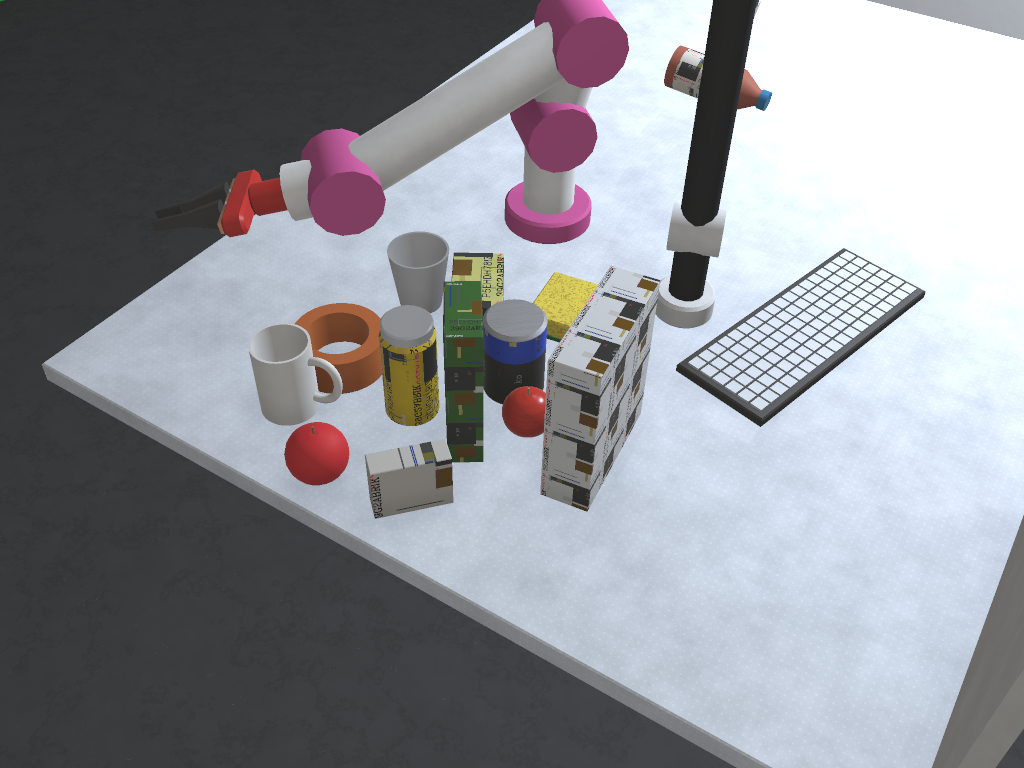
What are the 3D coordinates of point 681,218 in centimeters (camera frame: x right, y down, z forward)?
(20.5, -20.0, 127.2)

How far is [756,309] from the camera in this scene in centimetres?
137.2

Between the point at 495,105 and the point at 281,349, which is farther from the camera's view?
the point at 495,105

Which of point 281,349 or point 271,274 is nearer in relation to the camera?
point 281,349

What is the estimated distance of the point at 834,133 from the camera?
1720mm

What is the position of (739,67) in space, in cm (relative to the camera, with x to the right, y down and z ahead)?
(24.6, -34.2, 114.0)

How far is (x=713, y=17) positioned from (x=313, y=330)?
58.7 centimetres

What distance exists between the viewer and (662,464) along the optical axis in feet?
3.91

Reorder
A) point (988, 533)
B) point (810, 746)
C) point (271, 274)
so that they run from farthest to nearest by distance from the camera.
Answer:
point (271, 274) → point (988, 533) → point (810, 746)

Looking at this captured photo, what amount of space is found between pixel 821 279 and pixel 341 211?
64.0 cm

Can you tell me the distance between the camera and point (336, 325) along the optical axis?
131.3 cm

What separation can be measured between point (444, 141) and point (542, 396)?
1.198 feet

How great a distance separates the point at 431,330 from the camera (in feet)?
3.76

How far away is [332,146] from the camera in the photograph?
1.32 meters

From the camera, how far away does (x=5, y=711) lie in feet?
5.84

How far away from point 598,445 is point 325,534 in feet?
1.03

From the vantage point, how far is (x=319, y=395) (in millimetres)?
1223
